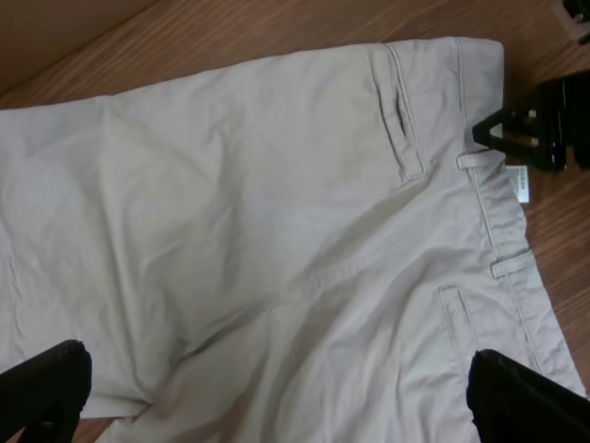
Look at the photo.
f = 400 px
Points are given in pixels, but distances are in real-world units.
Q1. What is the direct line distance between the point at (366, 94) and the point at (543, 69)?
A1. ~18.4cm.

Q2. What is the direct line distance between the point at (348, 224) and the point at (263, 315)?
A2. ~11.8cm.

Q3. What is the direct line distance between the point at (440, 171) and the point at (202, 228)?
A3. ~23.8cm.

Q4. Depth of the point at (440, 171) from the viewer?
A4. ~39.5cm.

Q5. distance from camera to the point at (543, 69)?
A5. ~41.0cm.

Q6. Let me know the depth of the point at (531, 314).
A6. ~38.1cm.

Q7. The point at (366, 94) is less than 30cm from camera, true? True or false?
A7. False.

